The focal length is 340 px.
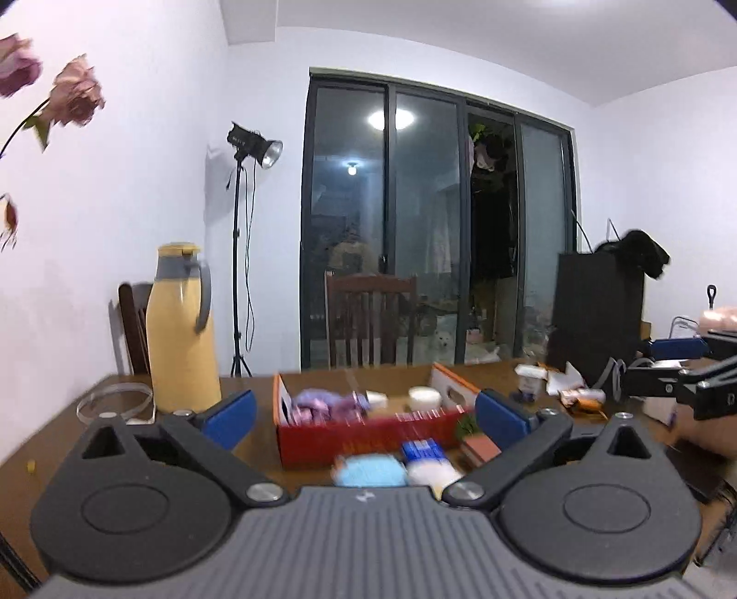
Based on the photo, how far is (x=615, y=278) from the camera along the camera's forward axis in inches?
23.65

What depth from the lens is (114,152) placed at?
2.231 feet

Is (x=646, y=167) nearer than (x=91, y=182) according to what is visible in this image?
No

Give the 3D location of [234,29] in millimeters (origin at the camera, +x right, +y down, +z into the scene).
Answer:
(-858, -1805, 1560)

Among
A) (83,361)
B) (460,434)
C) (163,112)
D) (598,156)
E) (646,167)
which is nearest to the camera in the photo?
(460,434)

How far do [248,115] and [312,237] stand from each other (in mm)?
930

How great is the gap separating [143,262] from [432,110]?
7.204 ft

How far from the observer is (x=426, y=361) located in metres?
2.57

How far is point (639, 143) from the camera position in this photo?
1.99 m

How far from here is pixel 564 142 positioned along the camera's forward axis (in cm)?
248.4

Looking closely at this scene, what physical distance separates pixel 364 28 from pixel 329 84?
1.742 ft

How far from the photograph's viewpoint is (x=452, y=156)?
233.1 centimetres

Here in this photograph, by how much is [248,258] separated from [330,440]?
5.733ft

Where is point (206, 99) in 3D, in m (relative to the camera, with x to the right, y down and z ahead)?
(-0.903, -1.169, 1.521)

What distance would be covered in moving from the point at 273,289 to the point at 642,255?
1.89m

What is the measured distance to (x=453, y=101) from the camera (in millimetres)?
2225

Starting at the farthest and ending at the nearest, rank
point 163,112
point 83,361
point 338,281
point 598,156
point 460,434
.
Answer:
point 598,156, point 338,281, point 163,112, point 83,361, point 460,434

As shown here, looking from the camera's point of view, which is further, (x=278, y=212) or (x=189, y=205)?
(x=278, y=212)

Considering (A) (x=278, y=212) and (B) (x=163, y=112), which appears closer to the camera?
(B) (x=163, y=112)

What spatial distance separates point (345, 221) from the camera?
2247 mm

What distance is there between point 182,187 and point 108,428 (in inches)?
64.88

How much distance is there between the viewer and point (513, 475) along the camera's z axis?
0.06m

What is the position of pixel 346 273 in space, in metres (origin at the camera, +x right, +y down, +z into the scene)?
(-0.135, -0.226, 2.301)
